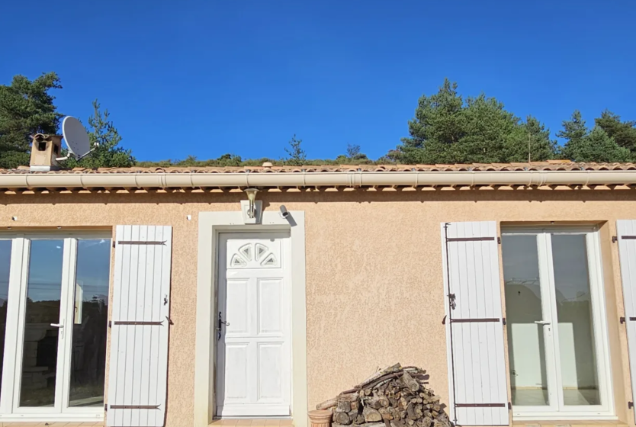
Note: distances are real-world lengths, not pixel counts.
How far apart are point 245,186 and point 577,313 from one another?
3.93 metres

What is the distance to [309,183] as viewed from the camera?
5325 mm

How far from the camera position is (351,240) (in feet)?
17.8

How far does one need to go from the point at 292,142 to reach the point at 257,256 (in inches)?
881

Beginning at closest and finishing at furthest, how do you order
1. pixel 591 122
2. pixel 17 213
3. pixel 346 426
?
pixel 346 426
pixel 17 213
pixel 591 122

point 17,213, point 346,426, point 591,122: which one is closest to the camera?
point 346,426

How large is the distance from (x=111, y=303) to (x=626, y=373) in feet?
17.7

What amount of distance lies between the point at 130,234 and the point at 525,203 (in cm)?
427

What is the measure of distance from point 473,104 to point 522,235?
28783 mm

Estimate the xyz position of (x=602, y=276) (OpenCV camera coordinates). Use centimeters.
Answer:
(312, 70, 565)

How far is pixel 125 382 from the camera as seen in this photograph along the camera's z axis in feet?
16.4

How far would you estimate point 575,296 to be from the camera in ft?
18.7

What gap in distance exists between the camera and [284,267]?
18.5ft

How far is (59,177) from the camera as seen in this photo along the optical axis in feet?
17.0

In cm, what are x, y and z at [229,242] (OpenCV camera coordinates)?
(-101, 33, 569)

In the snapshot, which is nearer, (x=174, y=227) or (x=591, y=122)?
(x=174, y=227)

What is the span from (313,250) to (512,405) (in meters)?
2.70

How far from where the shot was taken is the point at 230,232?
18.6ft

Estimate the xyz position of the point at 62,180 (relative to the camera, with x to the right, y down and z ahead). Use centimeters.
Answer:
(-270, -35, 521)

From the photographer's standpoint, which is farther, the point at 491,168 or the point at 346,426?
the point at 491,168

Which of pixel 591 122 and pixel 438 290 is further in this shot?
pixel 591 122

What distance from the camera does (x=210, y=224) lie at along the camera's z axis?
5.40m

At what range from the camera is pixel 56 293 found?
541 cm
